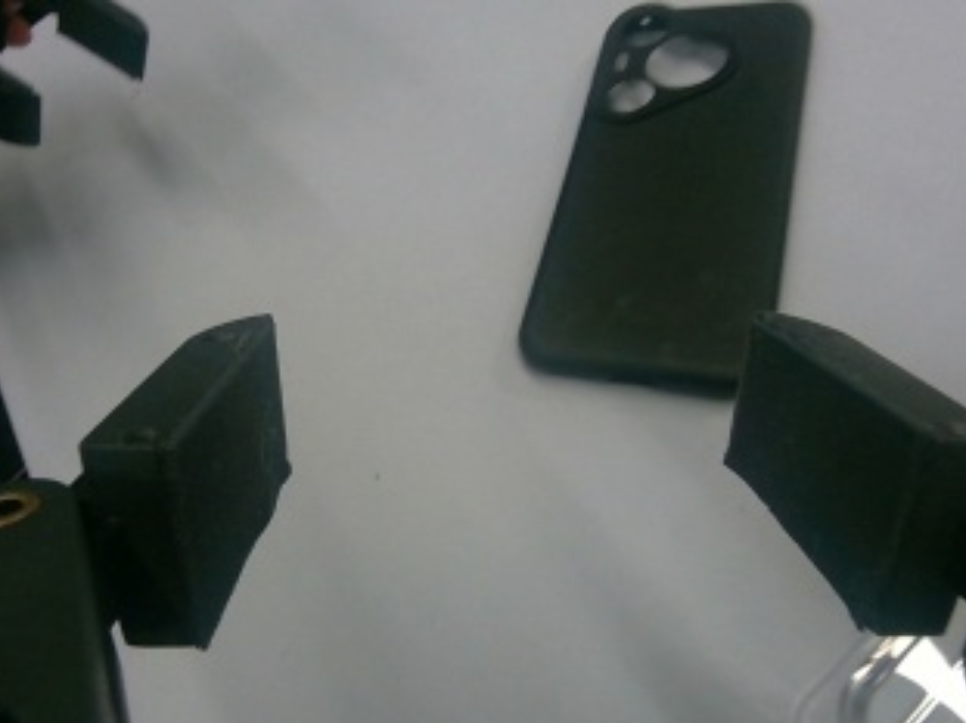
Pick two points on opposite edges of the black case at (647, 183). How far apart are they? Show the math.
Actual size ≈ 7.6 cm
Edges: (567, 170), (787, 207)
Apparent size = √((787 − 567)² + (207 − 170)²) = 223 px
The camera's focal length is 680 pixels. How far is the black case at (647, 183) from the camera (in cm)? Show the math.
Distance from the camera = focal length × actual size / apparent size = 680 × 7.6 / 223 = 23.2 cm
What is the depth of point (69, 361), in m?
0.299
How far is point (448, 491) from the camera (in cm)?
21.4
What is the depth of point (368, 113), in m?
0.313
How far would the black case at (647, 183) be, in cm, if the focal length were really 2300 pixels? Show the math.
Distance from the camera = focal length × actual size / apparent size = 2300 × 7.6 / 223 = 78.4 cm
